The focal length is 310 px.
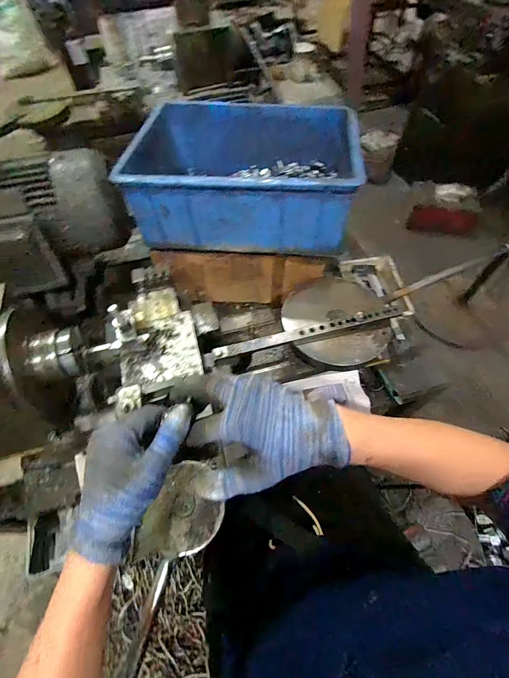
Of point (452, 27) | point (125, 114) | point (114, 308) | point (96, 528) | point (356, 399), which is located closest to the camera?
point (96, 528)

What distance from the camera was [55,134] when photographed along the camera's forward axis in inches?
42.16

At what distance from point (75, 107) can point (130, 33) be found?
1498 mm

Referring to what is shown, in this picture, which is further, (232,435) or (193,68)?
(193,68)

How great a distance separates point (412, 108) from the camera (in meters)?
2.185

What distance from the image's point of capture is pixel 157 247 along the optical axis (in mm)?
621

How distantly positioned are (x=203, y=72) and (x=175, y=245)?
0.846 meters

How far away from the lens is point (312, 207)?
1.704 ft

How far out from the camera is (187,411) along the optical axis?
0.276 meters

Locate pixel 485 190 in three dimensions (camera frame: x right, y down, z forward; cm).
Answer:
(151.4, -97.2, 206.2)

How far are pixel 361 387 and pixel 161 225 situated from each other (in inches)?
19.39

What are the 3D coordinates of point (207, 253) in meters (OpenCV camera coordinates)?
(-0.092, -0.169, 0.623)

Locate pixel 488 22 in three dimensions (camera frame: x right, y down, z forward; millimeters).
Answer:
(1135, -1533, 1526)

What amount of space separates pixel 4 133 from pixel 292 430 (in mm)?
1298

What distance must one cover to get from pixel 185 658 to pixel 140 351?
1.043 metres

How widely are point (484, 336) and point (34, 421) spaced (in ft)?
6.122

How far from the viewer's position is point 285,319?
558mm

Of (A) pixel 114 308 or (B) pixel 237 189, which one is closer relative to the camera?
(A) pixel 114 308

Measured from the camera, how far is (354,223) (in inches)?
94.64

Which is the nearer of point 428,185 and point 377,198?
point 428,185

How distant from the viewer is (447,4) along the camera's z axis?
1.726 metres

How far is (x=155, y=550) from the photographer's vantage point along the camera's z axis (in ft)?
1.200

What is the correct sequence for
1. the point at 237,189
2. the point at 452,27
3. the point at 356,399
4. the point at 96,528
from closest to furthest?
the point at 96,528, the point at 237,189, the point at 356,399, the point at 452,27
